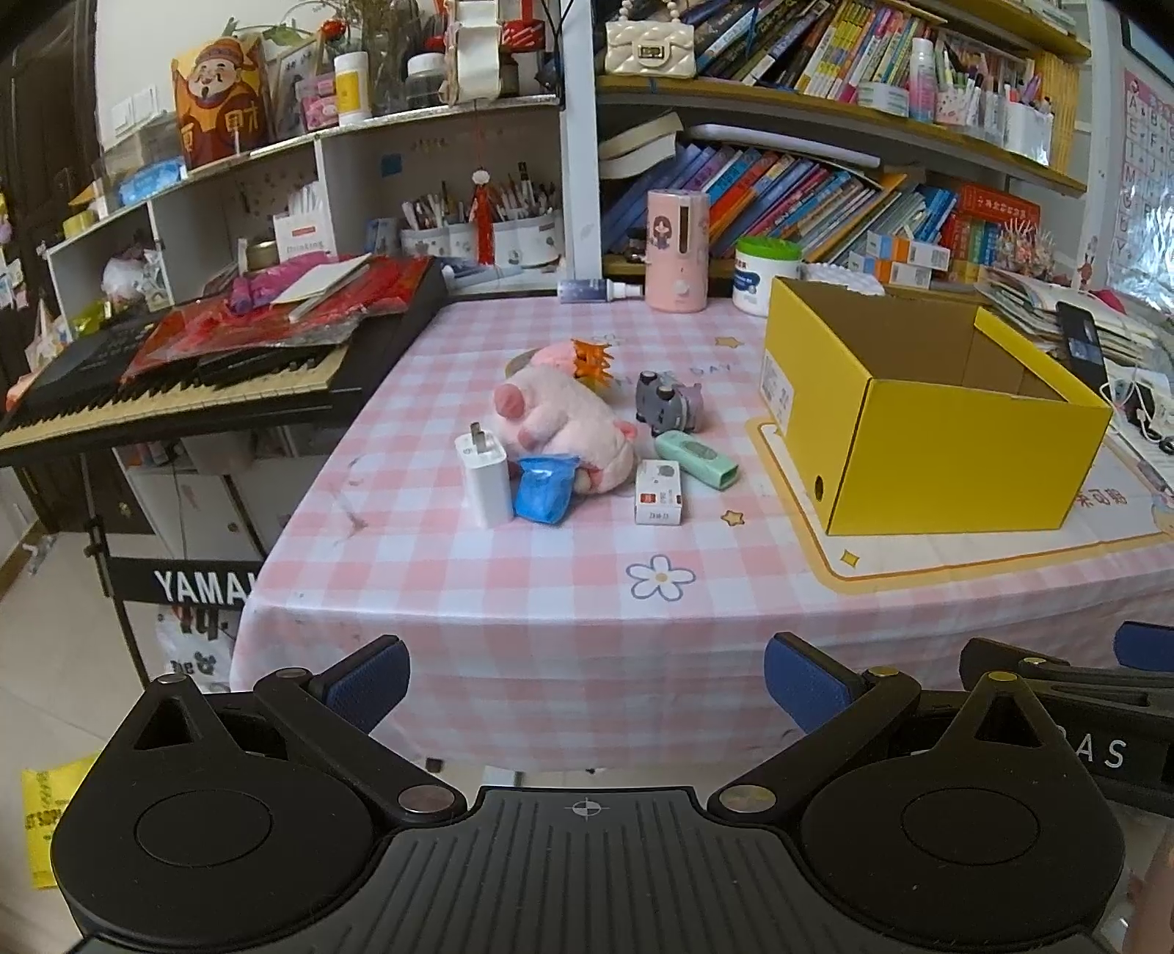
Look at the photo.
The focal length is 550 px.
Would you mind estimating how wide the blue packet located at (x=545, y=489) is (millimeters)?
Approx. 37 millimeters
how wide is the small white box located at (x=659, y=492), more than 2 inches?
Nope
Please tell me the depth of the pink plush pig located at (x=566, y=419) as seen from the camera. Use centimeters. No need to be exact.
Approx. 37 centimeters
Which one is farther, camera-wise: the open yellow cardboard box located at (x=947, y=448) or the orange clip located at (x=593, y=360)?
The orange clip
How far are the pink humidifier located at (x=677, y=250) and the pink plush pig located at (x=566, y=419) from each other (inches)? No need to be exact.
Approx. 17 inches
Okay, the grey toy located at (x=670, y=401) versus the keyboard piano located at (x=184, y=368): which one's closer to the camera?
The grey toy
